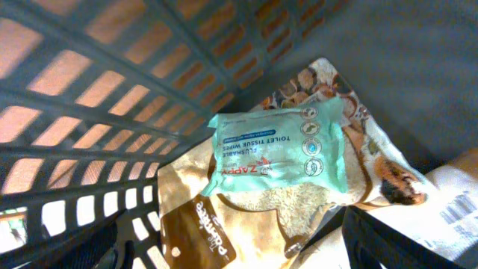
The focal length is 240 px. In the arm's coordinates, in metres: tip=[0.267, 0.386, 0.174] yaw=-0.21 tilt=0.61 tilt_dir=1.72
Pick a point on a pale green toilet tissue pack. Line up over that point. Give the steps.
Pale green toilet tissue pack: pixel (278, 146)
Where the gripper would land: (268, 190)
Gap right in the picture ≈ 0.009 m
Gap up in the picture ≈ 0.036 m
Picture right, in the arm's axes = (cos(yaw), sin(yaw)) = (cos(-0.21), sin(-0.21)) = (0.978, -0.208)
Picture up, in the arm's axes = (-sin(yaw), cos(yaw)) = (0.208, 0.978)
Move = gap right × picture right + gap up × picture up = 0.009 × (0.978, -0.208) + 0.036 × (0.208, 0.978) = (0.016, 0.033) m
Goal = tip + move = (0.267, 0.386) + (0.016, 0.033) = (0.283, 0.419) m
Distance to move = √(0.016² + 0.033²) = 0.037 m
Lined up to begin with (within 0.02 m)? 0.037 ≥ 0.02, so no
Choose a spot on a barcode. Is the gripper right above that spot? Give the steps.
Barcode: pixel (460, 208)
Where the gripper would land: (268, 190)
Gap right in the picture ≈ 0.135 m
Gap up in the picture ≈ -0.008 m
Picture right, in the arm's axes = (cos(yaw), sin(yaw)) = (cos(-0.21), sin(-0.21)) = (0.978, -0.208)
Picture up, in the arm's axes = (-sin(yaw), cos(yaw)) = (0.208, 0.978)
Move = gap right × picture right + gap up × picture up = 0.135 × (0.978, -0.208) + (-0.008) × (0.208, 0.978) = (0.130, -0.036) m
Goal = tip + move = (0.267, 0.386) + (0.130, -0.036) = (0.397, 0.350) m
Distance to move = √(0.130² + (-0.036)²) = 0.135 m
Lined up (within 0.02 m)? 0.135 ≥ 0.02, so no
